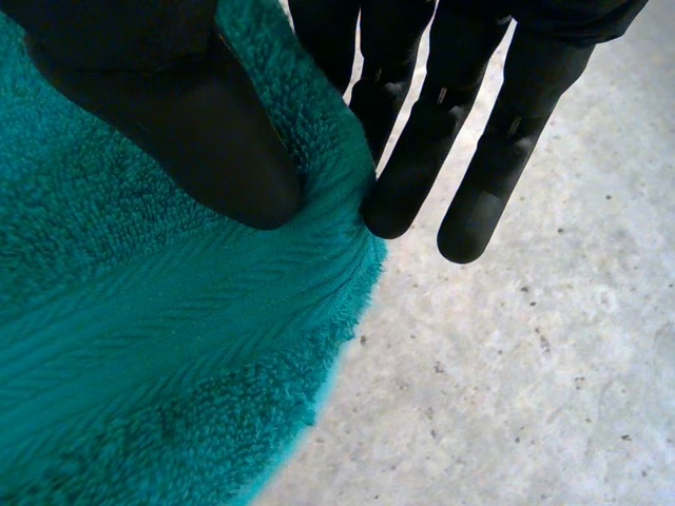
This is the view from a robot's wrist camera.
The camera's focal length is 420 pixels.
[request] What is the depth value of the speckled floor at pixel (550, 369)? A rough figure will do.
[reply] around 59 cm
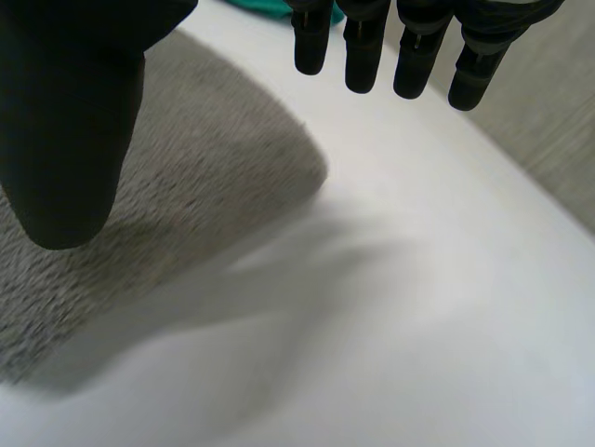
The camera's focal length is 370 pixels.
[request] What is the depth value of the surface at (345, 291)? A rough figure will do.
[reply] around 22 cm
